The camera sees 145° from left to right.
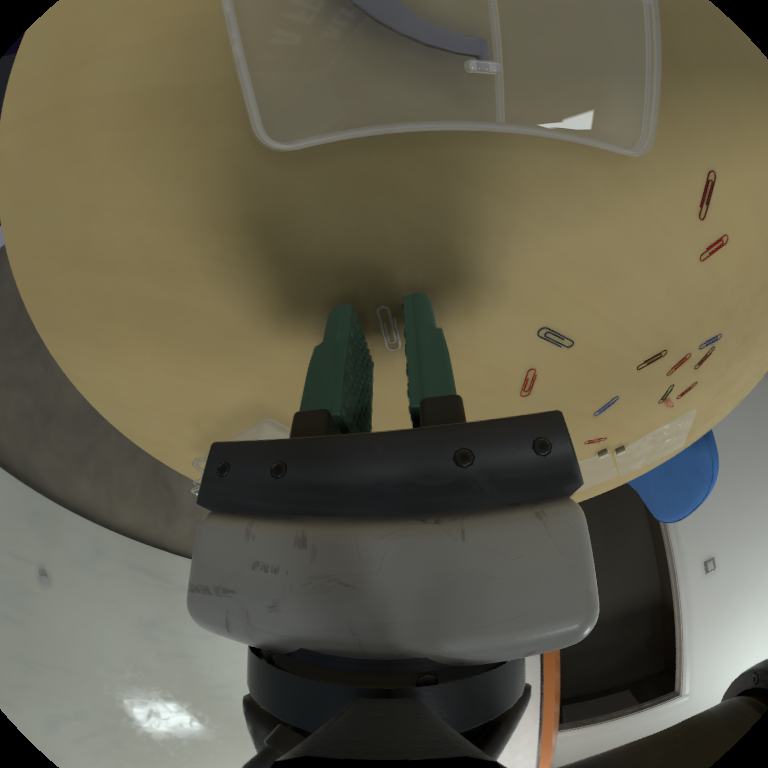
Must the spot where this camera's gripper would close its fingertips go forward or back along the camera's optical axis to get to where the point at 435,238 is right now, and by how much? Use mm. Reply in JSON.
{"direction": "back", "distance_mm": 22}

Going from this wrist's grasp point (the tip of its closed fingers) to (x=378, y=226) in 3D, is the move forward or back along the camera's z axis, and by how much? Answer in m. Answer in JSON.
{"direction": "back", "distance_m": 0.026}

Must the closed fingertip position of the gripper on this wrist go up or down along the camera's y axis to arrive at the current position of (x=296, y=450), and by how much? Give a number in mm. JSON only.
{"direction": "down", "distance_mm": 38}

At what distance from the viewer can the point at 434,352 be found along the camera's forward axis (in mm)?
90

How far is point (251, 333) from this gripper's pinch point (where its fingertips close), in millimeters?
72

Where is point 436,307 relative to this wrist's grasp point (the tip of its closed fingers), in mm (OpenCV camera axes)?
(23, -13, 5)

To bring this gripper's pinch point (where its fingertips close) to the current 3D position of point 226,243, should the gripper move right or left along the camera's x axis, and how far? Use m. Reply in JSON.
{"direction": "left", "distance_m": 0.067}

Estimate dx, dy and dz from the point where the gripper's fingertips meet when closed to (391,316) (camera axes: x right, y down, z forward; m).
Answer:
(0.002, -0.010, 0.010)

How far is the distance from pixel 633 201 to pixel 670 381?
180mm

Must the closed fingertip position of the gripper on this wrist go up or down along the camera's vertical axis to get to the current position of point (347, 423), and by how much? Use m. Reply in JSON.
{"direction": "down", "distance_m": 0.034}

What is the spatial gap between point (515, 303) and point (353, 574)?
12.9 centimetres

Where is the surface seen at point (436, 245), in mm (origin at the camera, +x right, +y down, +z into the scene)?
(21, -55, 110)

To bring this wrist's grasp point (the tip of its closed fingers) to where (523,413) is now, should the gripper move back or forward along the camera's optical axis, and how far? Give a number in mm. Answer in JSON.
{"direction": "forward", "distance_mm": 75}

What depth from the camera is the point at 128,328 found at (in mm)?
138

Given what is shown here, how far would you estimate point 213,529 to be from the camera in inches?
2.35

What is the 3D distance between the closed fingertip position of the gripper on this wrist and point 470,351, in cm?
5.3

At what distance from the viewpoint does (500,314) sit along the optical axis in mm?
136

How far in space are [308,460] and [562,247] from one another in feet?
0.414

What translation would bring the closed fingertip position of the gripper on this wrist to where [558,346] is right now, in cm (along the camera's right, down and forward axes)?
(9.7, 0.1, 2.0)

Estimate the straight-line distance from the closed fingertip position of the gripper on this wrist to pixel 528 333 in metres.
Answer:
0.076
